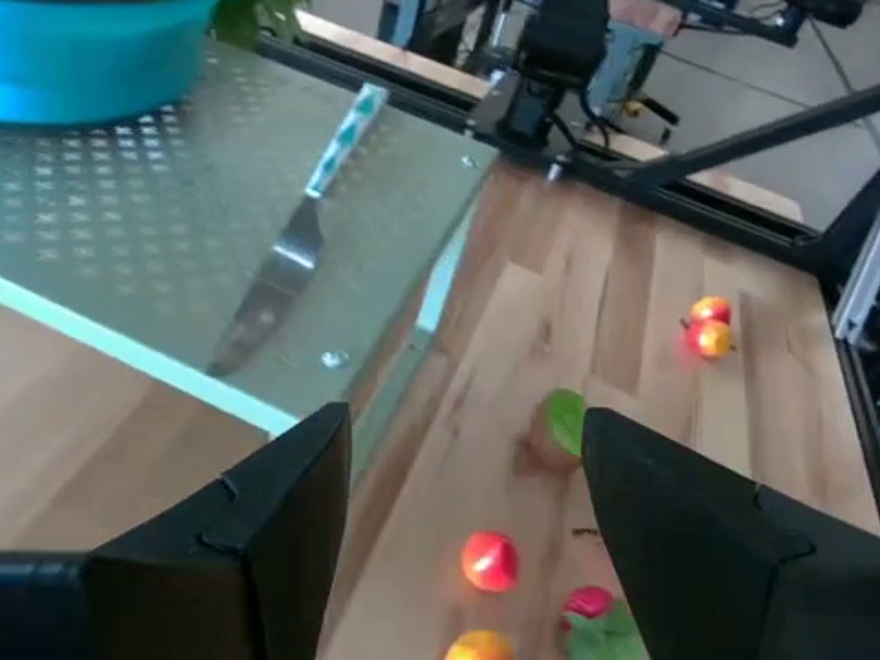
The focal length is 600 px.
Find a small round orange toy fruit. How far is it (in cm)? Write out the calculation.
Position in the image: (490, 561)
Opposite edges: (489, 532), (489, 591)
Apparent size = 591 - 532 = 59 px
Real size: about 2.9 cm
Depth = focal length * real size / apparent size = 600 * 2.9 / 59 = 29.5 cm
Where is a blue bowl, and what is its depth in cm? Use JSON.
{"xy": [0, 61], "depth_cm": 21.9}
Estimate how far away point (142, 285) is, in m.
0.21
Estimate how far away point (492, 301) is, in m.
0.49
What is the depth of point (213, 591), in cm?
5.1
